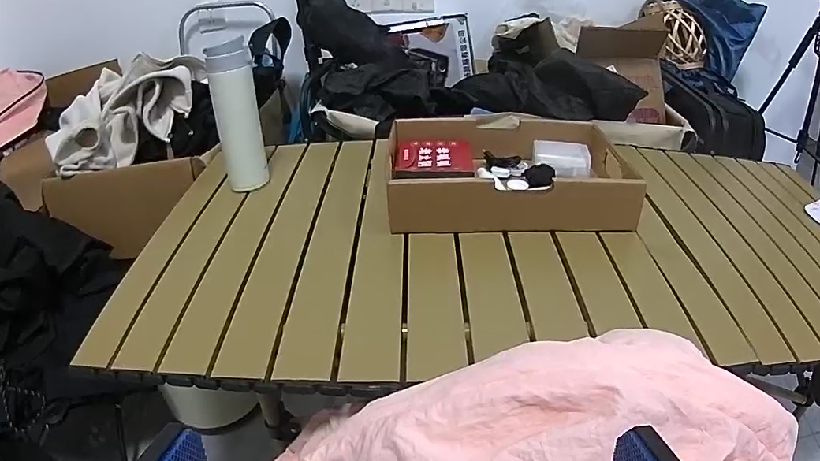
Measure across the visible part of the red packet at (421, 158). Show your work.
Physical size: about 11.1 cm
Edges: (393, 158), (473, 158)
Size in pixels = 473 - 393 = 80 px
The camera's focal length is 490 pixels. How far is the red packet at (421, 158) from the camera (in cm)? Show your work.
Depth = focal length * physical size / size in pixels = 490 * 11.1 / 80 = 68.0 cm
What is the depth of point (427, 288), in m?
0.492
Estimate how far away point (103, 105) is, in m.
0.801
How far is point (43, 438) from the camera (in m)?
0.618
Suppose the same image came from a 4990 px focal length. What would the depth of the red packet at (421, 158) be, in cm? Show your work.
Depth = focal length * physical size / size in pixels = 4990 * 11.1 / 80 = 692.4 cm
